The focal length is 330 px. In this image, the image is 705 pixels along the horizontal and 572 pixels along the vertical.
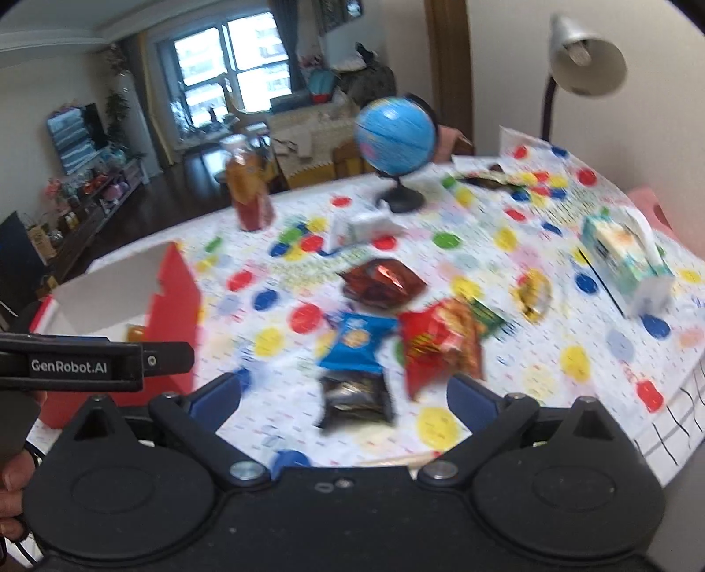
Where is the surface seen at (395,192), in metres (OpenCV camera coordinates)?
(0.097, -0.208, 0.612)

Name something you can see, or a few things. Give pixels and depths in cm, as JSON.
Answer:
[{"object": "black packet", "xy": [357, 396], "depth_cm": 30.0}, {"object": "blue packet", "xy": [357, 340], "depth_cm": 33.9}]

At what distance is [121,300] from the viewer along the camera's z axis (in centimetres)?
45.4

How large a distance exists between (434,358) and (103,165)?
449.8 centimetres

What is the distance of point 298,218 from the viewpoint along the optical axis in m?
0.628

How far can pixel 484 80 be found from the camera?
95.5cm

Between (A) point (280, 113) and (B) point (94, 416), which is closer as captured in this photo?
(B) point (94, 416)

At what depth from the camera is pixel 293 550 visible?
0.038 m

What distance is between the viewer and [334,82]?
2590mm

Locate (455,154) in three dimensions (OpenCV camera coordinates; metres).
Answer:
(0.332, -0.442, 0.891)

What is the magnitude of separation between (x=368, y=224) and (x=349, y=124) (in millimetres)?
1686

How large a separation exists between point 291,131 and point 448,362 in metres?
1.969

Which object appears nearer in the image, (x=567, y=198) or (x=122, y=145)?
(x=567, y=198)

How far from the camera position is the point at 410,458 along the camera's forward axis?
27.0cm

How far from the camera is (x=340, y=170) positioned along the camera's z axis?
998 millimetres

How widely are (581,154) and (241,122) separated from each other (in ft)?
13.824

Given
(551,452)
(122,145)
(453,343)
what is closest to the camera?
(551,452)

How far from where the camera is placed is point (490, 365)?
32.9cm
